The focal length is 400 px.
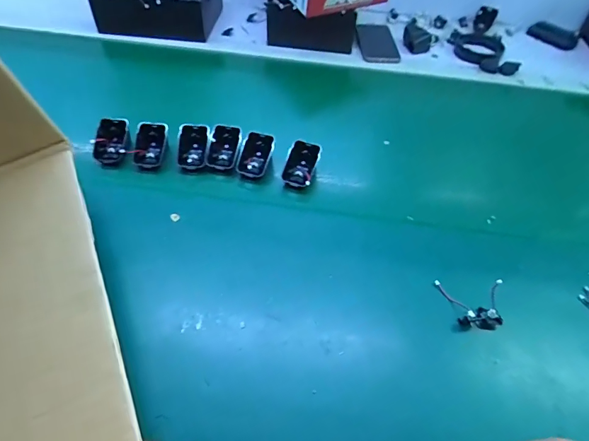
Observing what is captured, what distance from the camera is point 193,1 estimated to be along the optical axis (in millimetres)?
779

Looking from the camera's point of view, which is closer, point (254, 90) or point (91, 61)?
point (91, 61)

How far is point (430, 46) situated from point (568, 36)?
1.172ft

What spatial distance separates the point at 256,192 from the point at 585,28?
0.968m

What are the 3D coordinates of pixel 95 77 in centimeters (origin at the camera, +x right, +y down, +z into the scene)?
(-44.2, -31.9, 88.3)

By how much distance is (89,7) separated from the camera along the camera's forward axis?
798 mm

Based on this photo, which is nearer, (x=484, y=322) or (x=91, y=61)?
(x=484, y=322)

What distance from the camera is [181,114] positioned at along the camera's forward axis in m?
1.002

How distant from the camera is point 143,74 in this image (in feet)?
3.018

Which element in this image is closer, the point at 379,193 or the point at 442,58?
the point at 442,58

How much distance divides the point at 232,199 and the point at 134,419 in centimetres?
34.5

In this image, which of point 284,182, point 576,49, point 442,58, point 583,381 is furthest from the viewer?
point 576,49

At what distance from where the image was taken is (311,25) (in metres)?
0.789

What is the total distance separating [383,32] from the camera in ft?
3.008

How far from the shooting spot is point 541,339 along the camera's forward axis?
17.89 inches

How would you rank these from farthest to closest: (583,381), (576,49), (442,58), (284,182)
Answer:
(576,49)
(442,58)
(284,182)
(583,381)

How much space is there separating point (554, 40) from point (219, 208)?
948 mm

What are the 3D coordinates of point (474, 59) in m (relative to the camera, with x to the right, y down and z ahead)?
(0.383, -0.343, 0.844)

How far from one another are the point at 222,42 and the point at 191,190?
0.406 m

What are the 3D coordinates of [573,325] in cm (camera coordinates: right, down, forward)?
(32.6, 12.3, 46.4)

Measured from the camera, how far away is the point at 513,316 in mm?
466

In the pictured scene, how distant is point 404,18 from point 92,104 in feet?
2.520

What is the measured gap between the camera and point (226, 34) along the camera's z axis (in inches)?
33.71
